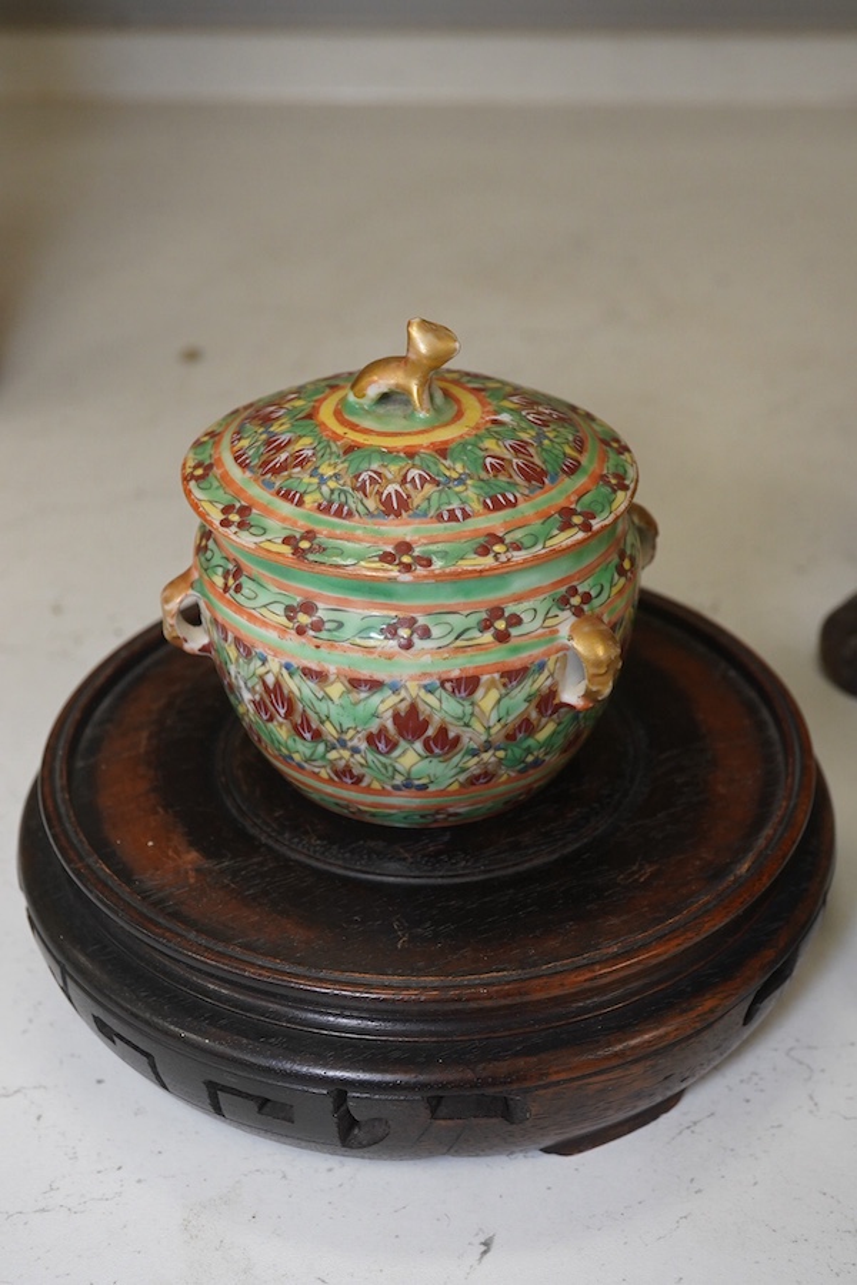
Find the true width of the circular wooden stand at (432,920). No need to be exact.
Around 18 cm
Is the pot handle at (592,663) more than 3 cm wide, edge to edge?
No
